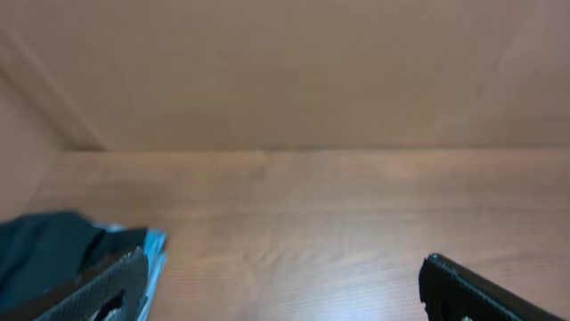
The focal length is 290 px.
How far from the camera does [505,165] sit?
0.666 metres

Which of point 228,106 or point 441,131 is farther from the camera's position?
point 441,131

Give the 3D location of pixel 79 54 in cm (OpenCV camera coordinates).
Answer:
(-34.8, -18.0, 48.4)

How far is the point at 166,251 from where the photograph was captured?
0.555m

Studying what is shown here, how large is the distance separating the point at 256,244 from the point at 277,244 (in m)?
0.041

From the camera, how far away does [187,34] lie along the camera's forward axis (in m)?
0.457

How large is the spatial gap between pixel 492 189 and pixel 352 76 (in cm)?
40.8

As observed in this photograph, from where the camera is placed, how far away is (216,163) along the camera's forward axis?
67.8 cm

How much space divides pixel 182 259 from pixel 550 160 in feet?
2.782

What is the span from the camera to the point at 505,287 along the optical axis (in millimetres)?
507

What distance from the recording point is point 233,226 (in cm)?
58.4

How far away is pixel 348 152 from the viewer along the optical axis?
0.693m

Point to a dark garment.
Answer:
(44,254)

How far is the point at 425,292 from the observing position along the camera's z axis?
0.092m

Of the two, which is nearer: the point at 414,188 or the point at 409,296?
the point at 409,296

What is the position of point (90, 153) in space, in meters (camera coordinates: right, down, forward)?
(-0.478, -0.018, 0.703)

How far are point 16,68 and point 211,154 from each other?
384 millimetres
